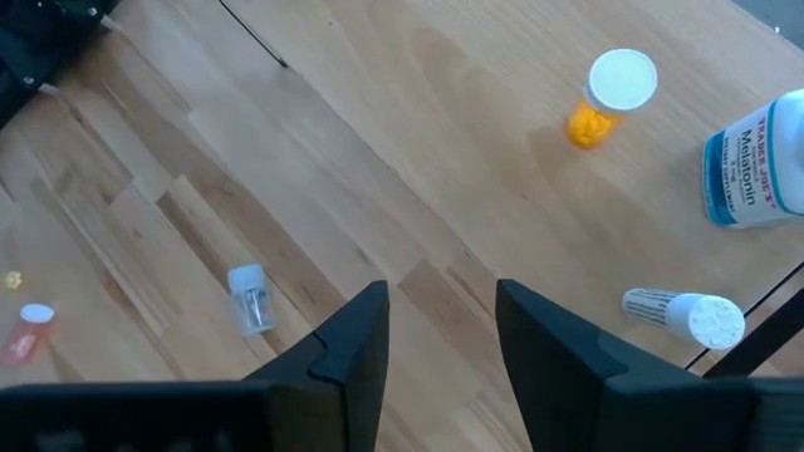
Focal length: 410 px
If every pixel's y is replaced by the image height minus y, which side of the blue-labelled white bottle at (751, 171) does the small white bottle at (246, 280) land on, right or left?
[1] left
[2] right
[1] left
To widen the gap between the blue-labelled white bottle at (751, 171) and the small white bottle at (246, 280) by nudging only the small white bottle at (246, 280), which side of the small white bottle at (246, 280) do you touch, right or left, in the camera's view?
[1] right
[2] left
[1] right
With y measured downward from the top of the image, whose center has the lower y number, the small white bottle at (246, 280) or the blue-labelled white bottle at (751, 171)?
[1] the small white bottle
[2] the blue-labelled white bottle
[2] the blue-labelled white bottle
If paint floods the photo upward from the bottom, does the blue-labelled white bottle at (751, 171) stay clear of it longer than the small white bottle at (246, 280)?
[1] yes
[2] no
[1] yes
